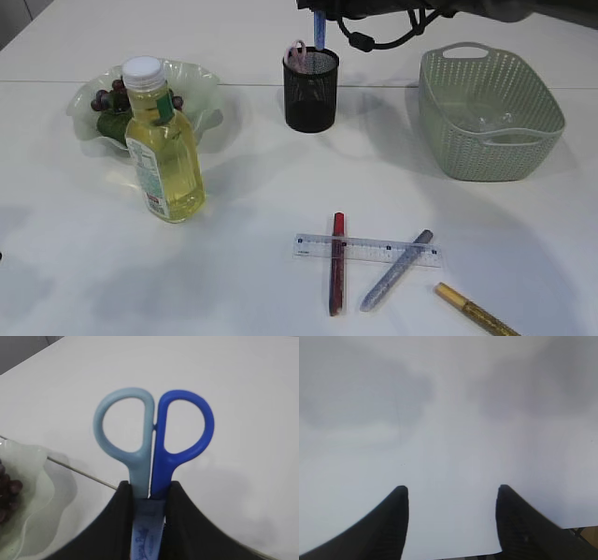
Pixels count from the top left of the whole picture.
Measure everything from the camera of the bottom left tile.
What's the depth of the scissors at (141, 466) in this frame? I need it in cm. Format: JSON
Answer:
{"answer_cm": 10.6}
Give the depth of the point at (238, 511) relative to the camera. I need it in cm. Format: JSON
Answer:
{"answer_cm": 28.8}
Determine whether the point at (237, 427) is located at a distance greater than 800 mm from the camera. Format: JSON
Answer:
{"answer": false}
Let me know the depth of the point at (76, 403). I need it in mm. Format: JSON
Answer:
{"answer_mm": 496}
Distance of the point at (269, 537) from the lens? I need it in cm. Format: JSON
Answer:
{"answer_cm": 26.2}
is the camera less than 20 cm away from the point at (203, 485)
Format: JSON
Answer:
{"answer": false}
